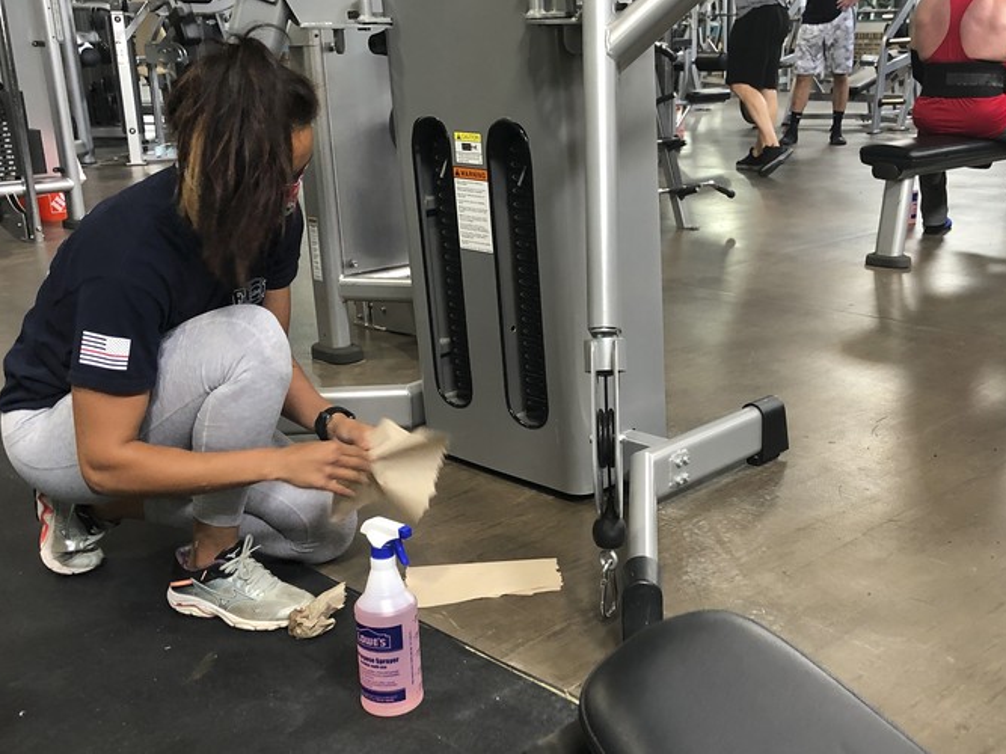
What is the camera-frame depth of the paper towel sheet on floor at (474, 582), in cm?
180.9
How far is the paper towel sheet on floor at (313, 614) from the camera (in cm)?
165.9
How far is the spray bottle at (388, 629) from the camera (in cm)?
140.8
